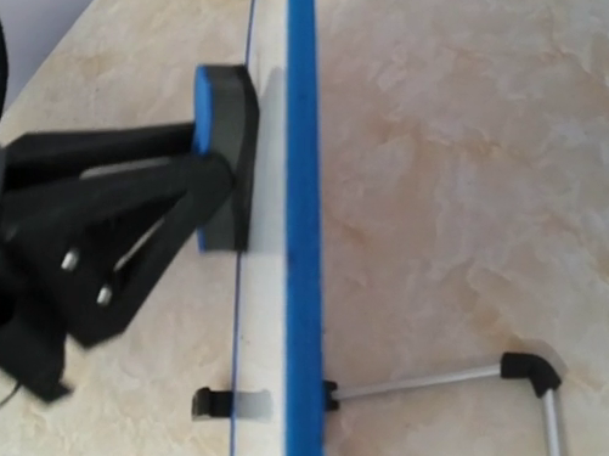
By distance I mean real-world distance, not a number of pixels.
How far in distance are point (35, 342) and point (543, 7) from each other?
27.5 cm

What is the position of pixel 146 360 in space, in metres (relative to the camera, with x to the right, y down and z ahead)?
(-0.092, 0.078, 0.353)

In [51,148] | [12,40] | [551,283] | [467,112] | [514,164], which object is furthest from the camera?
[12,40]

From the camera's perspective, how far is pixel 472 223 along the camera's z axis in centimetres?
27.5

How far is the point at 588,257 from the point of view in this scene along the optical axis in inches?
9.48

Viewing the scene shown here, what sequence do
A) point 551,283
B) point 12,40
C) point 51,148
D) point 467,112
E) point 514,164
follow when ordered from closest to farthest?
point 51,148
point 551,283
point 514,164
point 467,112
point 12,40

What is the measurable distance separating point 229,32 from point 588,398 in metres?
0.326

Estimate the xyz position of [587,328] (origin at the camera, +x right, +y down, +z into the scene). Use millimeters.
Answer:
(112, 40, 231)

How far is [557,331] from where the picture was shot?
238 millimetres

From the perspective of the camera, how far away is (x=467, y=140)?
11.44 inches

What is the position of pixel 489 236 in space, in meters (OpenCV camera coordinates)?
(0.081, 0.004, 0.268)

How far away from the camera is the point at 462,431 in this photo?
9.62 inches

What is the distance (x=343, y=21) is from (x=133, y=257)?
211 millimetres

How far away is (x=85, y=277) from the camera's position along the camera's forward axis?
0.212 m

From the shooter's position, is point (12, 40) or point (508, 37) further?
point (12, 40)

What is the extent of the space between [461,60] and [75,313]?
22.1cm

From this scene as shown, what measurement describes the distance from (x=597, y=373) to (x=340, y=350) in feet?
0.379

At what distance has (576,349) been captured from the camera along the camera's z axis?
23.1 cm

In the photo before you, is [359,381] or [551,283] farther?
[359,381]

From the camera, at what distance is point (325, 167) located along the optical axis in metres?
0.330

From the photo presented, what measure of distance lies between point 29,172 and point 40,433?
0.777 feet

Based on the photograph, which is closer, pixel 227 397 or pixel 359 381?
pixel 359 381

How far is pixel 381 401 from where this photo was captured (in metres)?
0.268
